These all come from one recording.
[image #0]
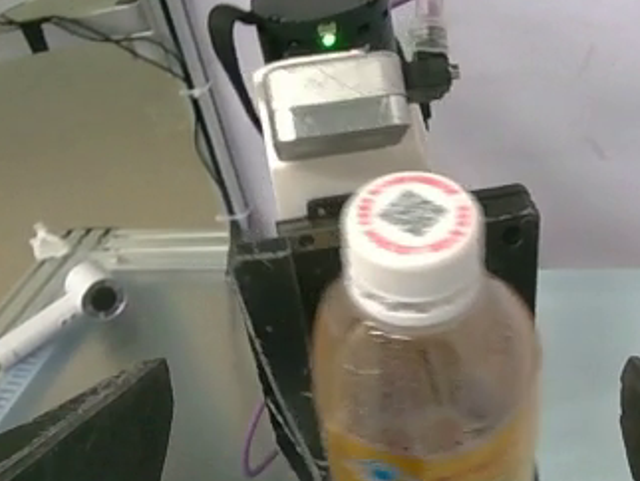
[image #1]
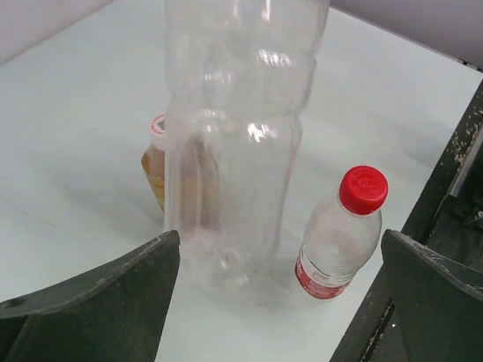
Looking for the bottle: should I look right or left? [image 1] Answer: right
